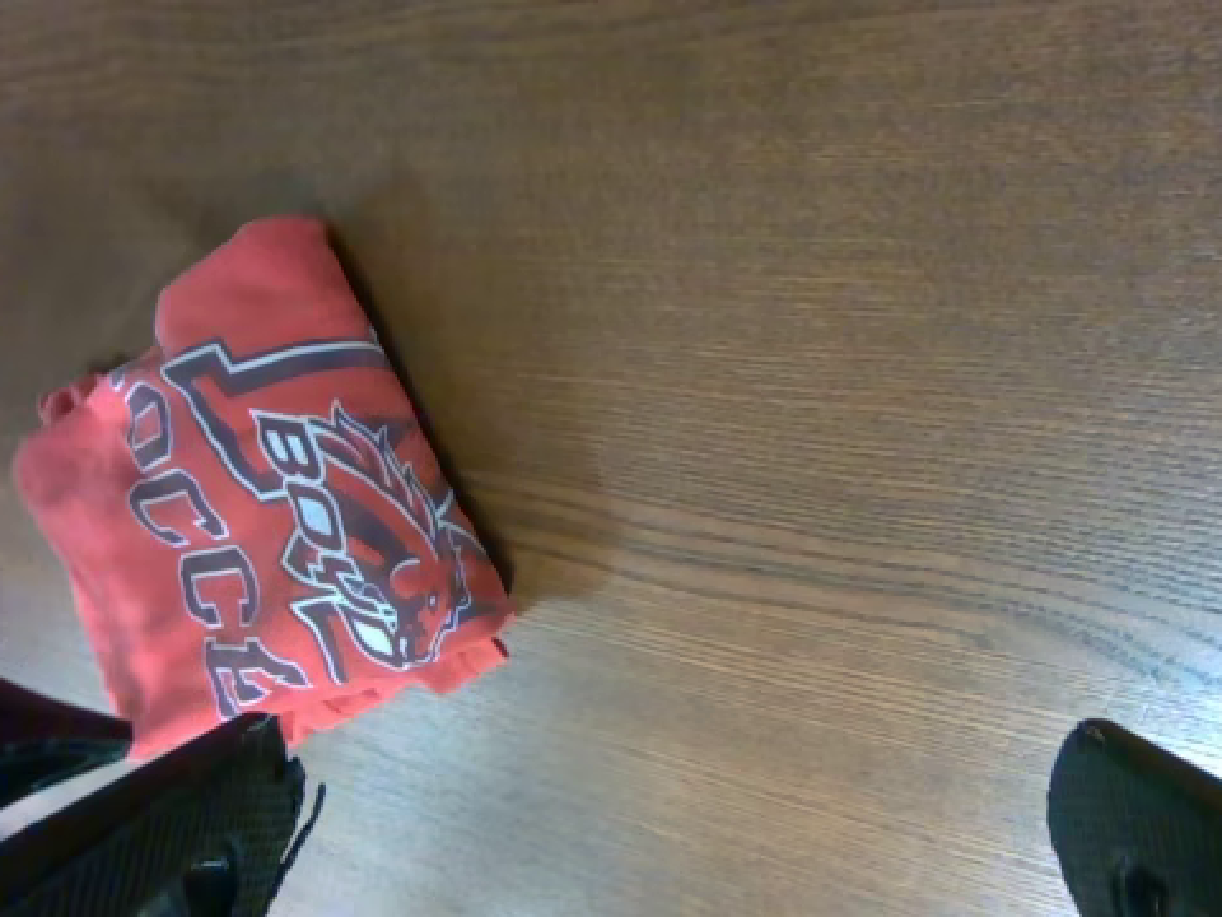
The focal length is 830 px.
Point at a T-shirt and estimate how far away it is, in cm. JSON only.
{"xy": [230, 480], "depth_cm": 28.4}
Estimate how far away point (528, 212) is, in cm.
27.0
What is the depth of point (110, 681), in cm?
36.1
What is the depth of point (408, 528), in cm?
27.6
